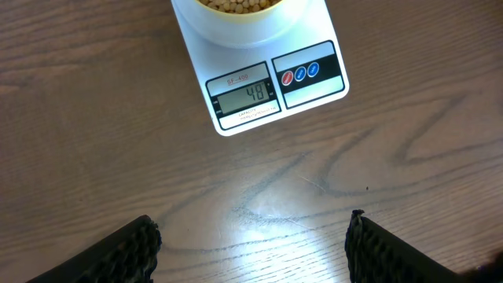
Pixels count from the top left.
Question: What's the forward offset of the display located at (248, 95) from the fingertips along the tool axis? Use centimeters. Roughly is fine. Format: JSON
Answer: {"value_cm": 19}

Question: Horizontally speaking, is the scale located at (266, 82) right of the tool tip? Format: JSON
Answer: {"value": true}

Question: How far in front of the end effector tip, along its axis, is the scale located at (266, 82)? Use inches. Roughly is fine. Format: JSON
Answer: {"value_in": 8}

